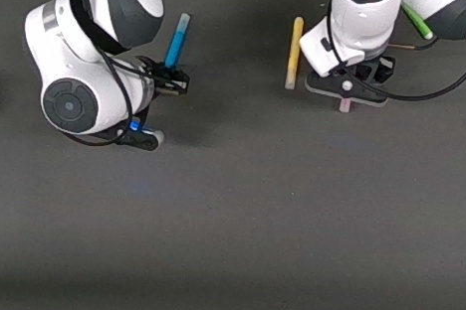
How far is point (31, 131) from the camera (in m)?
1.090
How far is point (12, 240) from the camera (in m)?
1.026
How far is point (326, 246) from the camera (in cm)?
101.3
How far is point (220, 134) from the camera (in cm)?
108.1
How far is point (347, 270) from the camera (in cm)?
99.9
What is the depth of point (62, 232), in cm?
103.3
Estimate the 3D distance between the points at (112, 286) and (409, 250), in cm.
46.3
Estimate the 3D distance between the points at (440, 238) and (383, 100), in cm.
26.4
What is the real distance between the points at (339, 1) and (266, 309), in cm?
49.4
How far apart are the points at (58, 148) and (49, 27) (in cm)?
35.8
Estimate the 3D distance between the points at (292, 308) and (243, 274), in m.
0.089
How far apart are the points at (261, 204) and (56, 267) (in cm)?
33.5
